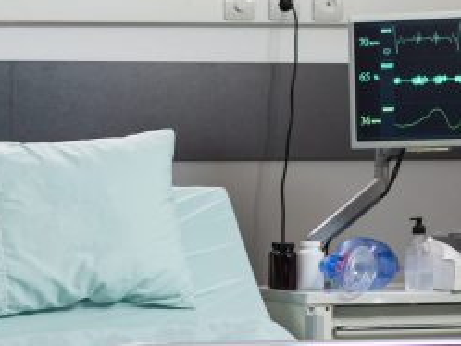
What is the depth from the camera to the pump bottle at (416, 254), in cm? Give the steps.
Edge pixels: (418, 216), (418, 291)
True span across the view ≈ 19.4 cm
Span in the image = 291 - 216 = 75 px
Focal length ≈ 1770 px
Depth = focal length × true span / span in the image = 1770 × 19.4 / 75 = 457.8 cm
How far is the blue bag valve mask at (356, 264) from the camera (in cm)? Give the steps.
Edge pixels: (322, 264), (399, 264)
True span across the view ≈ 19.9 cm
Span in the image = 399 - 322 = 77 px
Depth = focal length × true span / span in the image = 1770 × 19.9 / 77 = 457.4 cm
